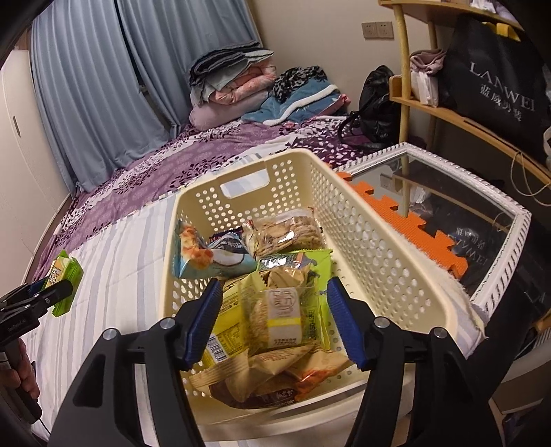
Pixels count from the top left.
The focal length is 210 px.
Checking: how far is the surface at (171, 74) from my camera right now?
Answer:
Roughly 110.3 cm
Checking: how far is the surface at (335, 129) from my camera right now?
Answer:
Roughly 85.9 cm
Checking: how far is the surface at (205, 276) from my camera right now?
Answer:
Roughly 19.5 cm
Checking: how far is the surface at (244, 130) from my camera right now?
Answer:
Roughly 107.7 cm
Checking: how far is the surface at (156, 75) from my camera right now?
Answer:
Roughly 100.9 cm
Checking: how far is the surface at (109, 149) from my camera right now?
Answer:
Roughly 113.6 cm
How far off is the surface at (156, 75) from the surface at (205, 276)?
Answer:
Roughly 155.7 cm
